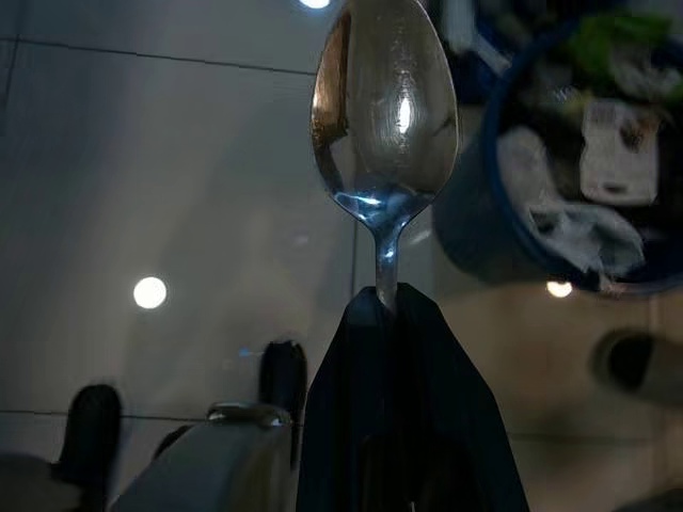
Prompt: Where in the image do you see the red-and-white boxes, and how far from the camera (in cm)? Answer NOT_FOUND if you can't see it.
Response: NOT_FOUND

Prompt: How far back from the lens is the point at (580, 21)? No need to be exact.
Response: 44 cm

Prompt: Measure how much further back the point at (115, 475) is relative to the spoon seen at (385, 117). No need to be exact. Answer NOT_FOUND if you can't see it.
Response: 50 cm

